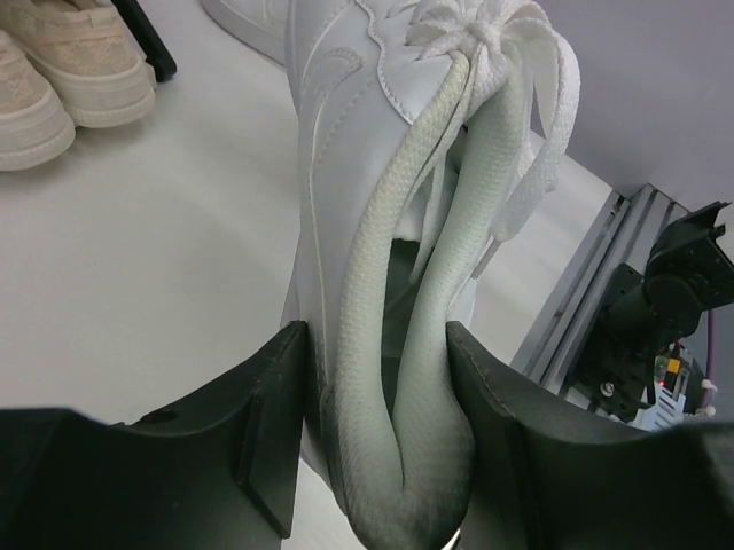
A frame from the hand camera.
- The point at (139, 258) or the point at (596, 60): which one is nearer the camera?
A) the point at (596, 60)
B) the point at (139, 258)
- B)
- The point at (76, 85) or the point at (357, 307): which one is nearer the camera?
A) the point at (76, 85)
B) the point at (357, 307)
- B)
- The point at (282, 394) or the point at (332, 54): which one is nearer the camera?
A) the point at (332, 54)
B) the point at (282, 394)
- B)
